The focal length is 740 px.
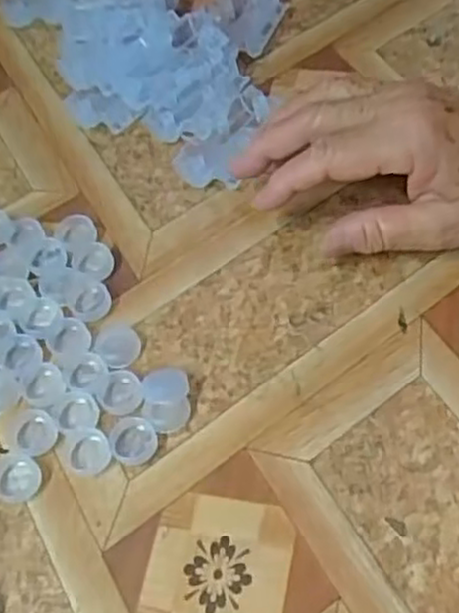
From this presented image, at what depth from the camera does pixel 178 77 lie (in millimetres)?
443

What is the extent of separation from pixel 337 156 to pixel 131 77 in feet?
0.522

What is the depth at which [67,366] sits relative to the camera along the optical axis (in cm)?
36.1

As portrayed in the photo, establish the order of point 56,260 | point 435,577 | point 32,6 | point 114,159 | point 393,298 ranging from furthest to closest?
point 32,6
point 114,159
point 56,260
point 393,298
point 435,577

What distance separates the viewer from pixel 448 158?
0.325 meters

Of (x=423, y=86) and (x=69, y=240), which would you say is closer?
(x=423, y=86)

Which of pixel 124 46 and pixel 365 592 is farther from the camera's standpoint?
pixel 124 46

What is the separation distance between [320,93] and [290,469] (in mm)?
181

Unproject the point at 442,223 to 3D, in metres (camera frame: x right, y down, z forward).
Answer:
(0.100, -0.039, 0.341)

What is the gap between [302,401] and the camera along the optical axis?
333 millimetres

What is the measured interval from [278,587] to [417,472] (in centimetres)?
7.4

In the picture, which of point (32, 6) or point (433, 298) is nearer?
point (433, 298)

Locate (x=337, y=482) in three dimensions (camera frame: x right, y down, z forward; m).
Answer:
(0.046, 0.074, 0.310)

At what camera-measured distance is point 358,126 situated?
1.131 ft

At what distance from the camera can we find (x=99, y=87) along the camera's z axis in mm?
449

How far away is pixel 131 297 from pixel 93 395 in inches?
2.26

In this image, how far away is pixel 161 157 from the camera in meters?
0.435

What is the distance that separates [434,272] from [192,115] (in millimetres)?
170

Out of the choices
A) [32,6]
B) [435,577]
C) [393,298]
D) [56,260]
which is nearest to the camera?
[435,577]

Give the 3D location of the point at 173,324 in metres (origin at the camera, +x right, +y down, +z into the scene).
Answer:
(-0.027, 0.009, 0.368)

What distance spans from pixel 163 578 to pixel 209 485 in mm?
42

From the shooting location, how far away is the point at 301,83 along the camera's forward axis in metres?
0.442

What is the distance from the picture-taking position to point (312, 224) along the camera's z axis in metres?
0.389
